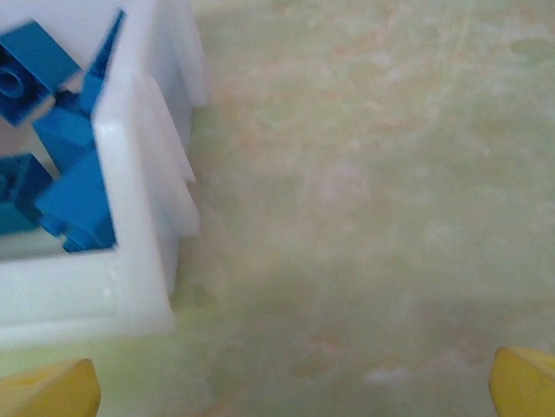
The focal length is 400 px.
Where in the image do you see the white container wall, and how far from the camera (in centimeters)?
[135, 228], 11.4 centimeters

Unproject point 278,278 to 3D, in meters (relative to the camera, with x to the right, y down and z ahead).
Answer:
(0.000, 0.029, 0.159)

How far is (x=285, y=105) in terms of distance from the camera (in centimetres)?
22.6

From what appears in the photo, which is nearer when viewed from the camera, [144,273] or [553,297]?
[144,273]

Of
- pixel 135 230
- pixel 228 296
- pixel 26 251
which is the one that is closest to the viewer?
pixel 135 230

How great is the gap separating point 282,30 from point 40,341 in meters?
0.240

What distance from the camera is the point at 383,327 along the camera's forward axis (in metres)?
0.142

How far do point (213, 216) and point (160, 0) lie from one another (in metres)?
0.091

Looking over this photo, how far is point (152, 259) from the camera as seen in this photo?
11.6 cm

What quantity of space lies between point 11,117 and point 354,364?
0.661ft

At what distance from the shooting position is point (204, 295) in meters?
0.159

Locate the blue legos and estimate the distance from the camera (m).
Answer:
(29,167), 0.183 m

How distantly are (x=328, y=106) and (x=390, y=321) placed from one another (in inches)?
4.98

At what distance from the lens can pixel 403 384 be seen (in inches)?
5.08

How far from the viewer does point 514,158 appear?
0.599ft

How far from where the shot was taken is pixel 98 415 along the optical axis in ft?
0.443

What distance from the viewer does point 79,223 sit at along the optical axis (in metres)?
0.145

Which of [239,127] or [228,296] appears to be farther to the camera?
[239,127]

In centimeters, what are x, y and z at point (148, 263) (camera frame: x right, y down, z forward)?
(-3.8, 1.6, 11.6)
